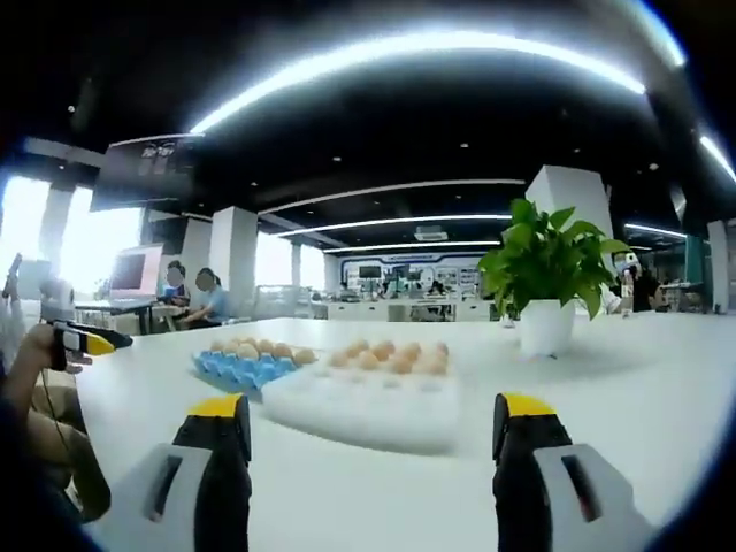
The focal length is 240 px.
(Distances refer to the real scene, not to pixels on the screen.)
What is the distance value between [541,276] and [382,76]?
2264 millimetres

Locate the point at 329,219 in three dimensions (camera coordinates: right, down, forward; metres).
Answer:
(-0.962, -1.507, 5.381)

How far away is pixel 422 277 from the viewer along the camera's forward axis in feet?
17.822

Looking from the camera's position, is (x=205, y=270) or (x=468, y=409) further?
(x=205, y=270)

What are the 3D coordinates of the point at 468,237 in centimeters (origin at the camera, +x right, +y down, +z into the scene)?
(228.5, -111.1, 531.9)

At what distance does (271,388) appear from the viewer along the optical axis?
267 mm

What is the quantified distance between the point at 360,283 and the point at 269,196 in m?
2.839

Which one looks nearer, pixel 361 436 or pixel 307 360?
pixel 361 436

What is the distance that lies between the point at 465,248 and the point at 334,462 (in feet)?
18.177

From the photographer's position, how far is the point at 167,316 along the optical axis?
5.628 ft

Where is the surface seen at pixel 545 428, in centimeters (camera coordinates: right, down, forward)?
(6.6, 5.4, 6.1)

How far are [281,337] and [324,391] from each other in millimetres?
564

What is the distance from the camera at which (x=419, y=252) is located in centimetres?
550.5

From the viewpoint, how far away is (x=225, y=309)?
222.3cm

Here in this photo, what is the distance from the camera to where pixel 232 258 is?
404.6 centimetres

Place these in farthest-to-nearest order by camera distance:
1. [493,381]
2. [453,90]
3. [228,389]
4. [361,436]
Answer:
1. [453,90]
2. [493,381]
3. [228,389]
4. [361,436]

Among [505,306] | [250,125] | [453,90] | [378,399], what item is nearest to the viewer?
[378,399]

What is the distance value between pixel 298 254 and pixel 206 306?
3.624 meters

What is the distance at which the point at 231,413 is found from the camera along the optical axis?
0.263 ft

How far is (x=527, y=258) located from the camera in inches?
16.27

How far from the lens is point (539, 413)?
0.072 metres

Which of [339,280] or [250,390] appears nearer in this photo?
[250,390]

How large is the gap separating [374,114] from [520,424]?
285.1 centimetres
